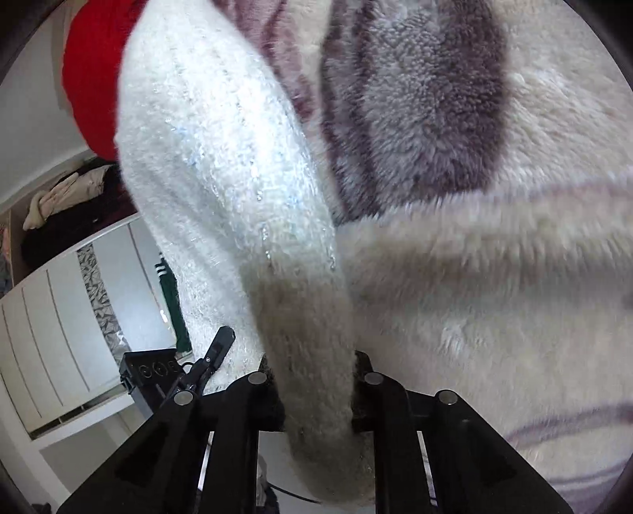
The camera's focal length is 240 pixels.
Input: What's the depth to the surface at (143, 290) (inches)?
Output: Around 46.3 inches.
Input: Camera distance of the surface at (122, 332) (inches)?
Output: Around 42.8 inches.
Input: Compute the depth of the surface at (111, 293) in camera coordinates. In inches, please.
Output: Around 42.0 inches.
Input: I'd like the distance from the camera to the surface at (158, 309). In inches, please.
Output: Around 48.0 inches.
Input: Depth reading at the surface at (121, 193) (inches)?
Output: Around 50.1 inches.
Input: what depth is the surface at (108, 307) at
In inches, please.
Output: Around 41.2 inches.
